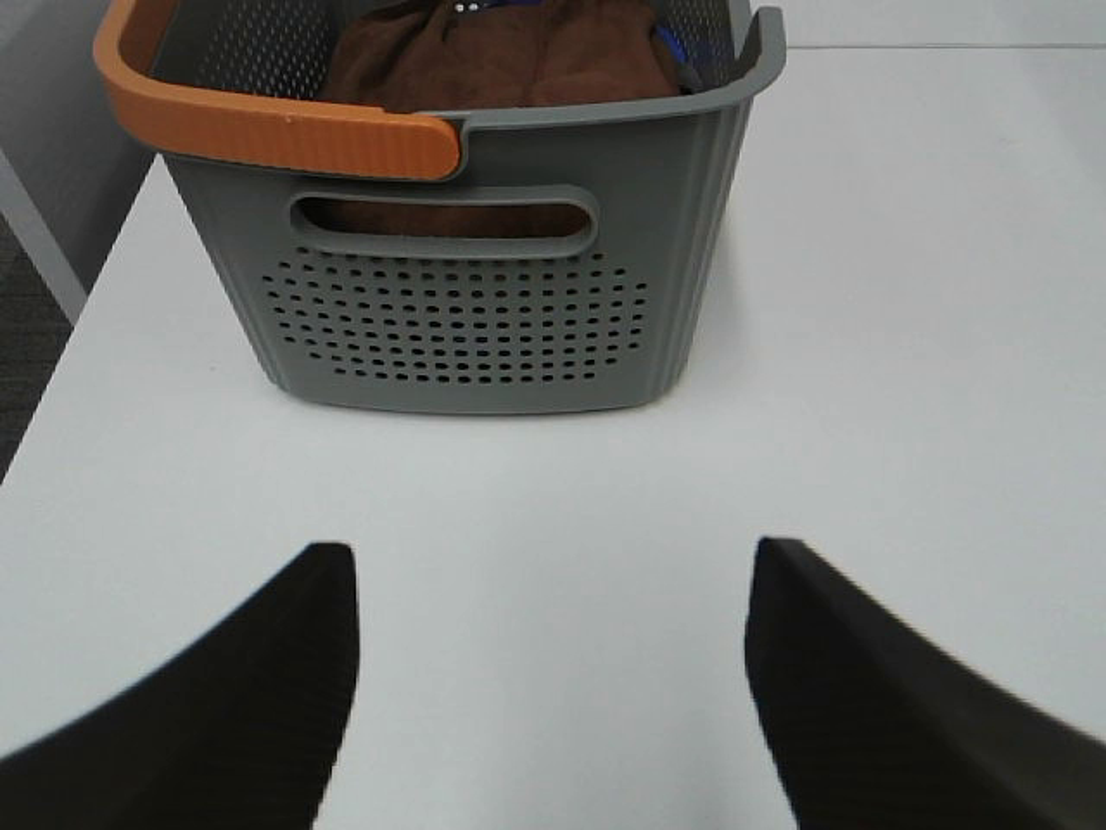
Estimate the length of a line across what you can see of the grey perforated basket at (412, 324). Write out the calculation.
Physical size ≈ 23.3 cm
Edges: (246, 329), (731, 178)
Size in pixels = √((731 − 246)² + (329 − 178)²) = 508 px
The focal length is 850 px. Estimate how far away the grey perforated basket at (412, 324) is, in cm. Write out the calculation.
Depth = focal length × physical size / size in pixels = 850 × 23.3 / 508 = 39.0 cm
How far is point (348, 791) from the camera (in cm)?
33.4
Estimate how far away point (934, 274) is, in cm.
52.2
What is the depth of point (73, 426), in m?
0.45
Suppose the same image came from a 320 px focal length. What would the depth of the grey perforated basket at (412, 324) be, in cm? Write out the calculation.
Depth = focal length × physical size / size in pixels = 320 × 23.3 / 508 = 14.7 cm
